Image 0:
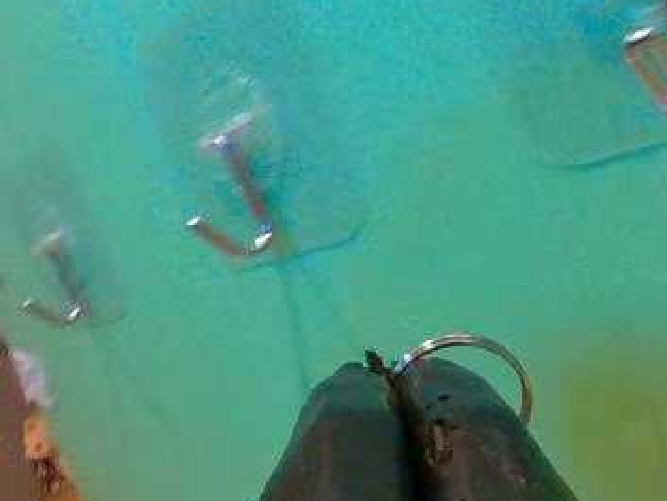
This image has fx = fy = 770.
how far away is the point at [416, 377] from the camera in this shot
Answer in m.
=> 0.088 m.
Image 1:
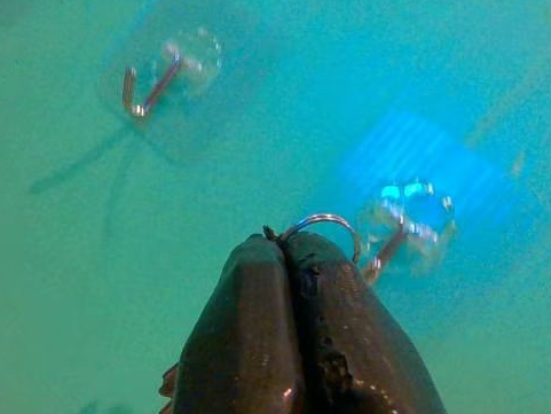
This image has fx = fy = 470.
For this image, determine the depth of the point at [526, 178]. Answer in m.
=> 0.157 m.
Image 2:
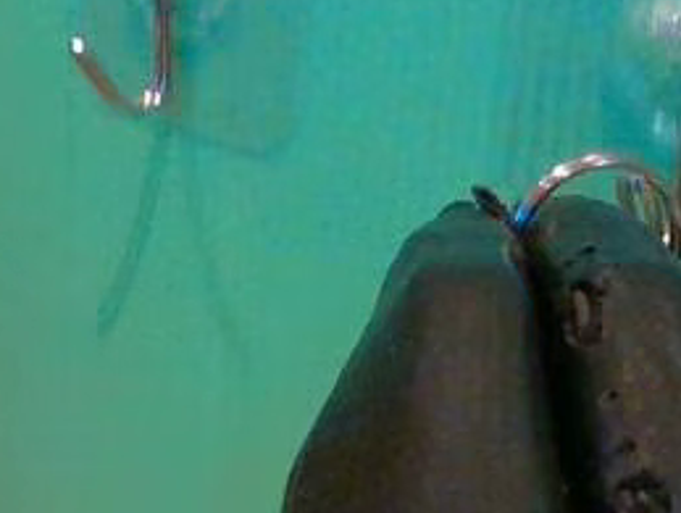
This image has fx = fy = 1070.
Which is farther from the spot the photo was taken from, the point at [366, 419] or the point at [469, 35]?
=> The point at [469, 35].
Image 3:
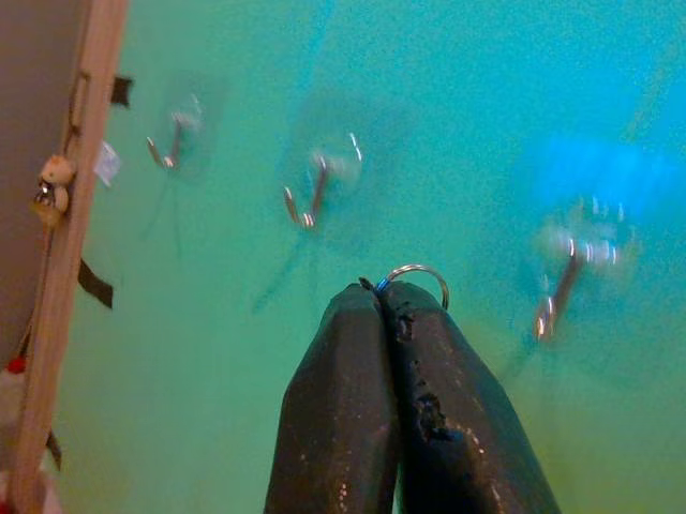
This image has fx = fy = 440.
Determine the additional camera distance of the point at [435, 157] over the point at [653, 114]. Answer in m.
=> 0.040 m.
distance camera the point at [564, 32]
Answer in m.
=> 0.142 m.
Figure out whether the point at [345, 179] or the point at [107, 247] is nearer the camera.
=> The point at [345, 179].
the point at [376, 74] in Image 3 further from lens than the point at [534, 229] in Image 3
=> Yes.
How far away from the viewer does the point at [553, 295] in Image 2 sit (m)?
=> 0.079 m.
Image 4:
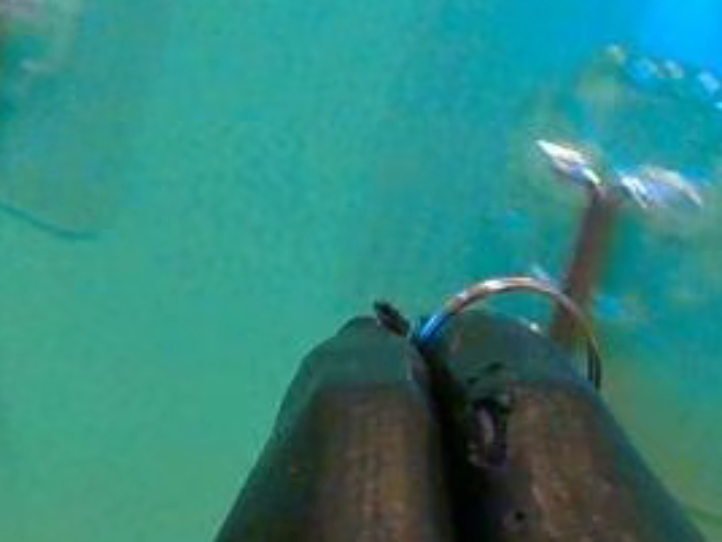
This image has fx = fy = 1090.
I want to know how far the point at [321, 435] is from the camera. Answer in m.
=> 0.074 m.
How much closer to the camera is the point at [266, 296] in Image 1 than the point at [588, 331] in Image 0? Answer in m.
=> 0.077 m.
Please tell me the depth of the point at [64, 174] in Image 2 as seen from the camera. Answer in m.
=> 0.239 m.
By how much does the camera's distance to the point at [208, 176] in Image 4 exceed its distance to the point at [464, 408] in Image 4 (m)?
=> 0.087 m.
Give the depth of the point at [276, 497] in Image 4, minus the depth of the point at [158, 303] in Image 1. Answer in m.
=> -0.105 m.
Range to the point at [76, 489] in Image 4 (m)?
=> 0.175 m.
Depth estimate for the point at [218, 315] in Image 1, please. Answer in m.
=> 0.070 m.
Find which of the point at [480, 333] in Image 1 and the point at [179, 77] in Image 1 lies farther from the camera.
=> The point at [179, 77] in Image 1.
